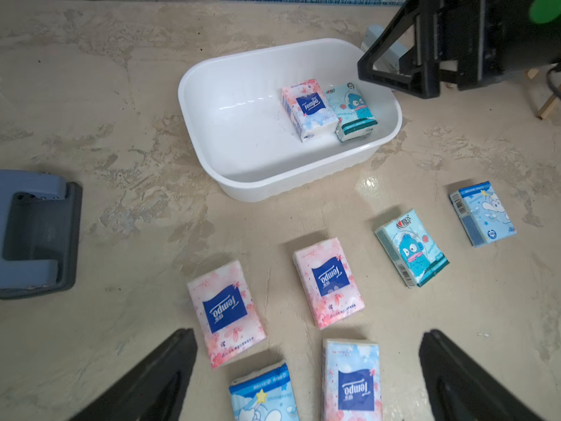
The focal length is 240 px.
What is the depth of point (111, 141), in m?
0.283
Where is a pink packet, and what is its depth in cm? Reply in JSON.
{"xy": [230, 322], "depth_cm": 21.0}
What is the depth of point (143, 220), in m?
0.257
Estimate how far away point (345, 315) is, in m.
0.231
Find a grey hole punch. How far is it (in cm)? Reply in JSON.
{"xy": [29, 202], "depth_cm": 23.2}
